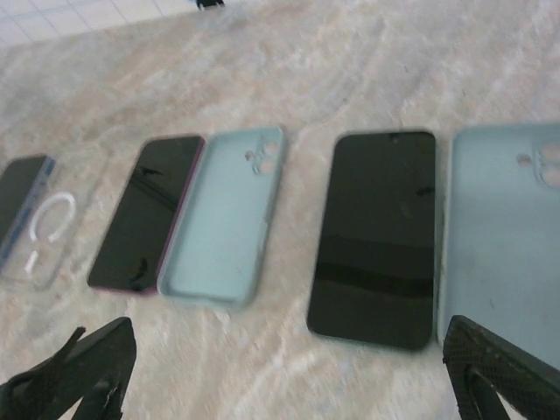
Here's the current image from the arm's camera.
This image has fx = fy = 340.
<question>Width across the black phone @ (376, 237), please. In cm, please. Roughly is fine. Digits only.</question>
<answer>7</answer>
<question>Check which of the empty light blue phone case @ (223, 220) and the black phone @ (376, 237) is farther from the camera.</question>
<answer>empty light blue phone case</answer>
